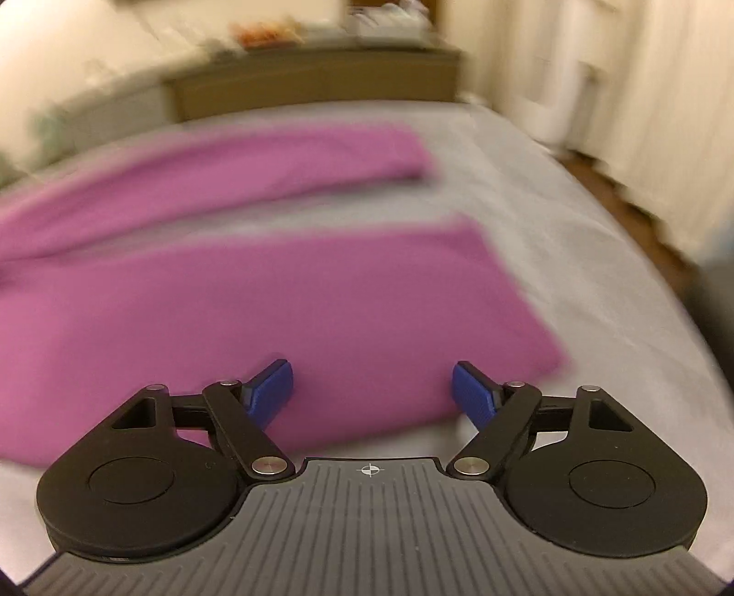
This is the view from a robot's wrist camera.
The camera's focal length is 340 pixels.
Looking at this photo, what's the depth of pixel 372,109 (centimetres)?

41.2

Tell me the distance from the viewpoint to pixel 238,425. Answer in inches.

2.7

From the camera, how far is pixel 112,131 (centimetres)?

100.5

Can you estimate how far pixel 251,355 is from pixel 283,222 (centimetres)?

12.8

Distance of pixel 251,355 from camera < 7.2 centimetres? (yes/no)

No.

